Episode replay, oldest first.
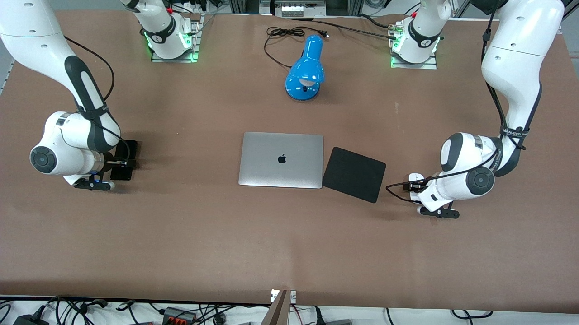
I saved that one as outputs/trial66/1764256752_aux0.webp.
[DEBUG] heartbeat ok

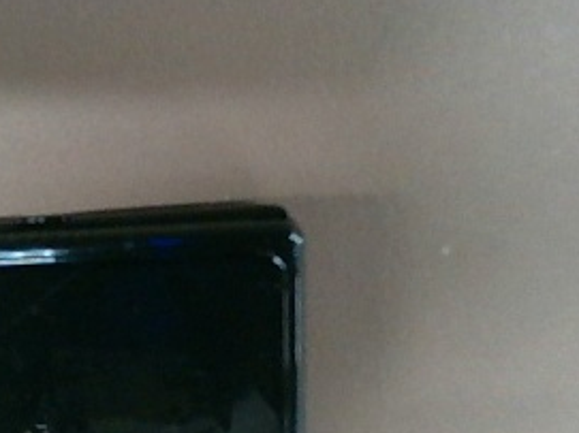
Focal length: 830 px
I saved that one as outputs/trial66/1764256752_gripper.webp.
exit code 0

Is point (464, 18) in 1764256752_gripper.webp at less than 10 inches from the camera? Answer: Yes.
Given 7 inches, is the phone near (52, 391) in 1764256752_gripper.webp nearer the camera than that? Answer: Yes.
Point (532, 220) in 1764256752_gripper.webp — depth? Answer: 5.1 inches.
